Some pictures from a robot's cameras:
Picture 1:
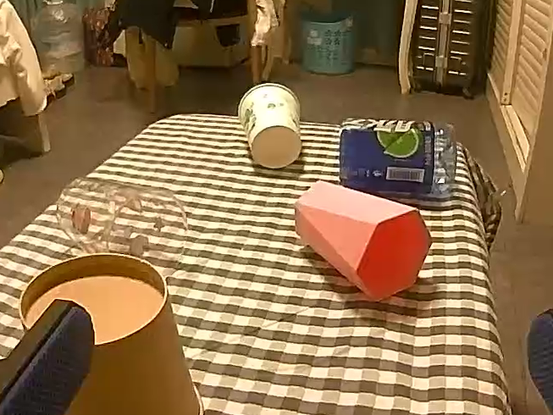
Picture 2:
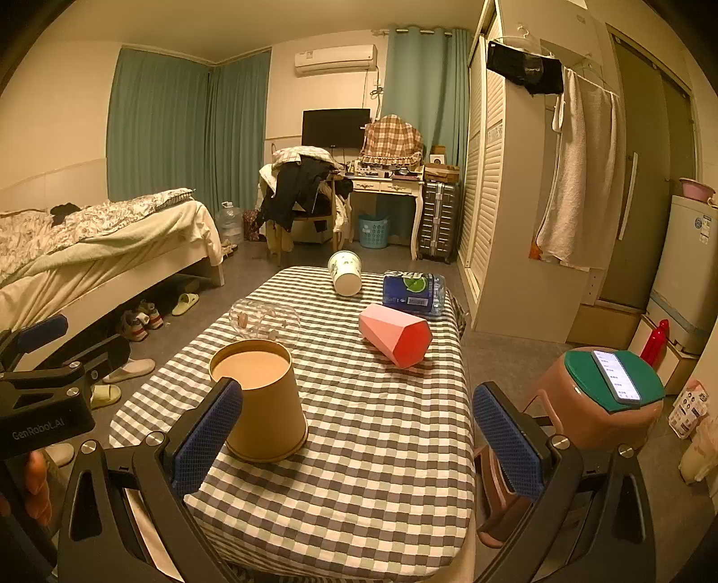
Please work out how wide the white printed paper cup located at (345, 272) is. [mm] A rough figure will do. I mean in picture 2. 62 millimetres.
